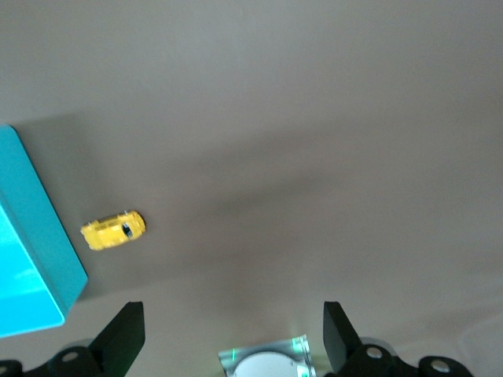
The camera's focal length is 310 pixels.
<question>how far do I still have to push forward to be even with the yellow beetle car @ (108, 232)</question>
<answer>343 mm</answer>
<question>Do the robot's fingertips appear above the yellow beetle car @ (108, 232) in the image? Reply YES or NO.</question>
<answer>NO</answer>
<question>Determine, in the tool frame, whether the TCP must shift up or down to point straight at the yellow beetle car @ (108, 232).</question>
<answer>down</answer>
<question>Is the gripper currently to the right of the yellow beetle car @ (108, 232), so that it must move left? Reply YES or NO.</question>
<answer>YES</answer>
